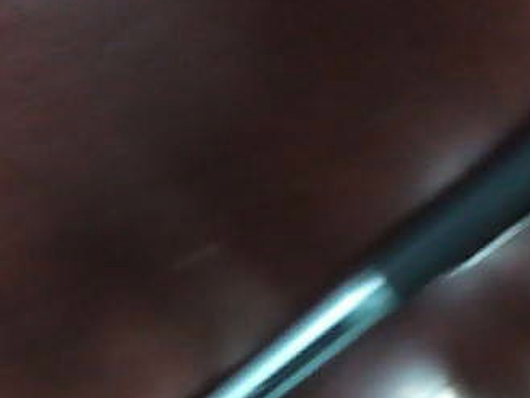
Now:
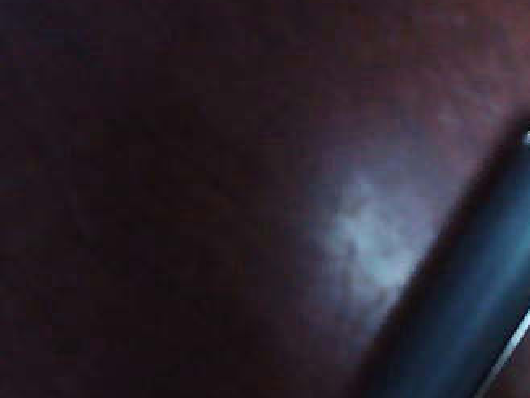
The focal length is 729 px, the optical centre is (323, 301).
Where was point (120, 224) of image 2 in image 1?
[279, 70]
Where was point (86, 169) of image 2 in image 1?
[259, 34]
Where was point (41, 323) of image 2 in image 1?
[227, 137]
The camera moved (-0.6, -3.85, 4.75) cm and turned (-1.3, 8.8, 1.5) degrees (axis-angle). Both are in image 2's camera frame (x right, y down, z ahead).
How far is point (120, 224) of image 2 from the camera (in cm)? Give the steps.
In image 1: (279, 70)
Lens distortion: small
Corrected for the turn = (279, 70) rotated by (1.3, -8.8, -1.5) degrees = (157, 49)
Disparity in y = 49 - 224 = -175 px
Pixels from centre = 49 - 301 = -252 px
Depth = (focal length * move down - pixels from centre * move ahead) / disparity = (729 * (-3.85) - (-252) * 4.75) / (-175) = (-2806.65 - (-1197)) / (-175) = -1609.65 / (-175) = 9.2 cm
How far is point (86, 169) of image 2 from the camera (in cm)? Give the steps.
In image 1: (259, 34)
Lens distortion: small
Corrected for the turn = (259, 34) rotated by (1.3, -8.8, -1.5) degrees = (135, 11)
Disparity in y = 11 - 169 = -158 px
Pixels from centre = 11 - 301 = -290 px
Depth = (focal length * move down - pixels from centre * move ahead) / disparity = (729 * (-3.85) - (-290) * 4.75) / (-158) = (-2806.65 - (-1377.5)) / (-158) = -1429.15 / (-158) = 9.0 cm
